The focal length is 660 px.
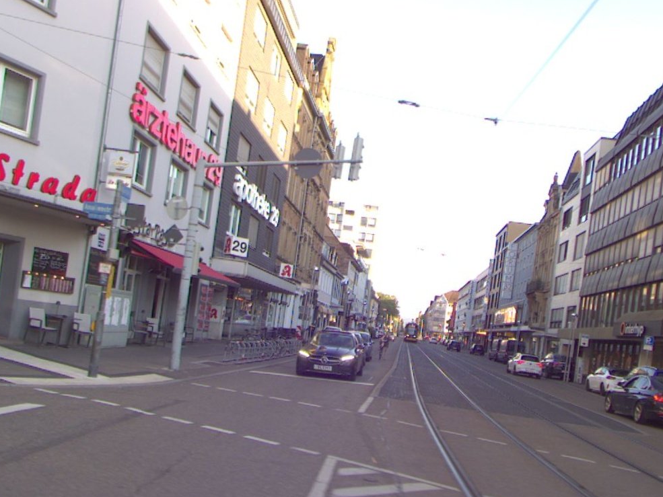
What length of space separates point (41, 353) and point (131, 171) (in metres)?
5.98

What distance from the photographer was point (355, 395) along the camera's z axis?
1451 cm

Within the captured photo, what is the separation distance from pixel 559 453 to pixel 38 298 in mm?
13133

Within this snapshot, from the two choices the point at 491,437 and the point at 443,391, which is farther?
the point at 443,391

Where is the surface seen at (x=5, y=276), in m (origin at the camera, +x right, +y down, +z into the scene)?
(-8.00, 0.71, 16.61)

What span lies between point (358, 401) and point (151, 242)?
37.4ft

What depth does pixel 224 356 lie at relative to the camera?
868 inches

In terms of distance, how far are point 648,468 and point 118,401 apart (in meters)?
7.86

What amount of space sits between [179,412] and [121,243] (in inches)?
194

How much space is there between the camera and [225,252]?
102ft

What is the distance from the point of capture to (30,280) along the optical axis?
1676cm

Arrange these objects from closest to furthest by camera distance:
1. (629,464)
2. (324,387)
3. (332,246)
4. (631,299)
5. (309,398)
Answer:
(629,464) → (309,398) → (324,387) → (631,299) → (332,246)

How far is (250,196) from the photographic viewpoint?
1347 inches

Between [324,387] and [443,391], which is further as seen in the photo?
[443,391]

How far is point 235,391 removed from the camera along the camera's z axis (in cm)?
1274

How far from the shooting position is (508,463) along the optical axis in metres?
8.41

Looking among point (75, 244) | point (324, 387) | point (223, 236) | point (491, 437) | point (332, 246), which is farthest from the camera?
point (332, 246)

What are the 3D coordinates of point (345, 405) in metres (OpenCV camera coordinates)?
(0.27, 2.88, 12.44)

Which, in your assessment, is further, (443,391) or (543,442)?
(443,391)

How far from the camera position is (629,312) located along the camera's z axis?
38980 mm

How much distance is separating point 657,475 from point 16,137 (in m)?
15.2

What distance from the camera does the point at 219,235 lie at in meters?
30.0

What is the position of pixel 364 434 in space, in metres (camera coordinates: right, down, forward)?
(0.46, 2.50, 9.03)
